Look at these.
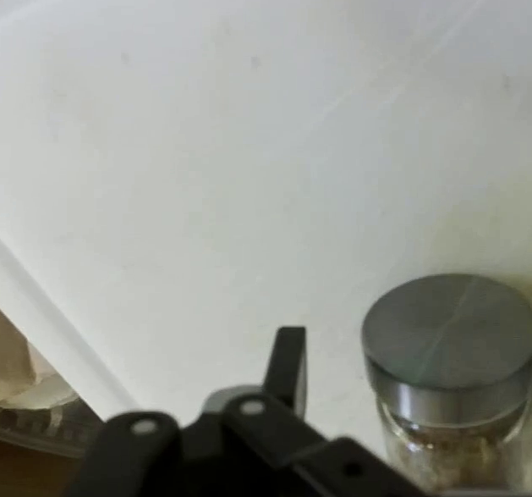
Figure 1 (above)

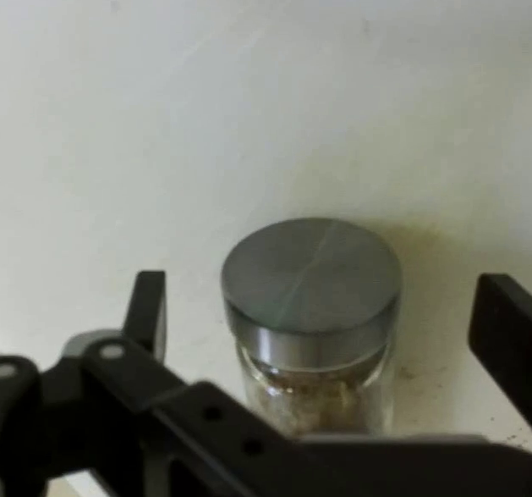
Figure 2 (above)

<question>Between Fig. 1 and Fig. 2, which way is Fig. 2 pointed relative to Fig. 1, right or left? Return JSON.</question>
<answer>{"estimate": "right"}</answer>
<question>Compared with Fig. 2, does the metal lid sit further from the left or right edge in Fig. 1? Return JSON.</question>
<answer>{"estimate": "left"}</answer>
